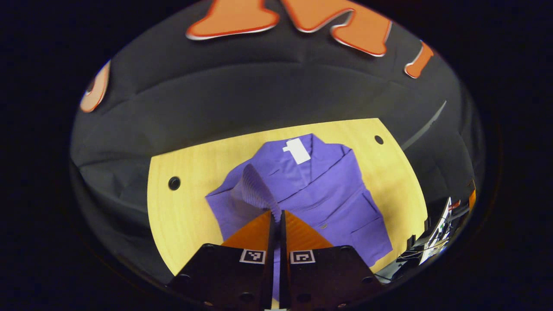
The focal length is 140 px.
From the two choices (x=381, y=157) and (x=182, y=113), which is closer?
(x=182, y=113)

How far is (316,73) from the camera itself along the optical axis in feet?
0.82

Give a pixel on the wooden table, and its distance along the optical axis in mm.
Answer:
[185, 216], 347 mm

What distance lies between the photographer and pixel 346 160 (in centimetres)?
47.0

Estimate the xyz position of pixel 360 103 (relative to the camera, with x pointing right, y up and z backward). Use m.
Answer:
(0.336, 0.253, -0.433)

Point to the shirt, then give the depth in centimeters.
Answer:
(328, 194), 40.4 centimeters

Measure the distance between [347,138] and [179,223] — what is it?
0.75m

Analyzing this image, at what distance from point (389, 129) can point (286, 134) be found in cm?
62.9

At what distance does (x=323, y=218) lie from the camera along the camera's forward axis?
364mm

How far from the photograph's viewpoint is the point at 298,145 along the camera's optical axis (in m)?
0.50

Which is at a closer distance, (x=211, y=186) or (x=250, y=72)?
(x=250, y=72)

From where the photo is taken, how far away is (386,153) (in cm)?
51.4

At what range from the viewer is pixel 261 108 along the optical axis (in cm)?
35.9

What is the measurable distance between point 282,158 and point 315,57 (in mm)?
361

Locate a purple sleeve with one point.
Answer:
(255, 190)

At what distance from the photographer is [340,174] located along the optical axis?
1.439ft

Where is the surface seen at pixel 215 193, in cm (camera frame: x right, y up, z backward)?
(-17.8, -11.3, -36.9)

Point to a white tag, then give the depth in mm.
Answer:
[298,150], 489 mm

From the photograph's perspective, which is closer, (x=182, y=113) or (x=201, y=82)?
(x=201, y=82)

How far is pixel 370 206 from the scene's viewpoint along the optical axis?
0.38 metres

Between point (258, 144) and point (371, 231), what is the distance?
0.55m
